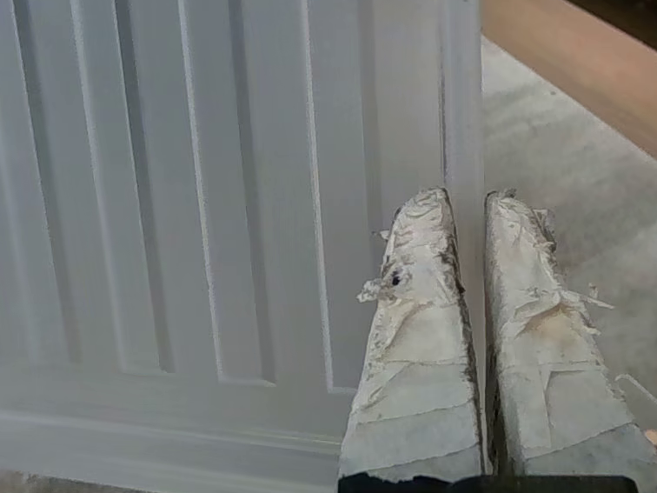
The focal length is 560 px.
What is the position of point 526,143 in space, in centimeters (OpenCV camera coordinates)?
(40.0, -20.9, 108.7)

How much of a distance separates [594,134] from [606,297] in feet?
1.394

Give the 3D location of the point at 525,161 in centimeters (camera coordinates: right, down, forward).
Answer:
(38.5, -16.8, 105.4)

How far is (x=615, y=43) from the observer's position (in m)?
1.297

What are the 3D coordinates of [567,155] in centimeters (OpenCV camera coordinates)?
(46.9, -18.1, 104.5)

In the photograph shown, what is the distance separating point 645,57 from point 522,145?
1.535 feet

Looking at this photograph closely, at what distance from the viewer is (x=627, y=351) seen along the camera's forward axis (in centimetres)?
74.2

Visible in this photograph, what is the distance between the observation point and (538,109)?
1.160 meters

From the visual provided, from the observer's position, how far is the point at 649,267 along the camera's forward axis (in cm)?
82.9

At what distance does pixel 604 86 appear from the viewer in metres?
1.185

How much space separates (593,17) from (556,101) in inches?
16.72

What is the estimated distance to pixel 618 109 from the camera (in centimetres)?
112.3

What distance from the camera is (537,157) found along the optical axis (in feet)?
3.451

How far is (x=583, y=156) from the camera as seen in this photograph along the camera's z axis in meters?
1.033

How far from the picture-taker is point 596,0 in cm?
146.1
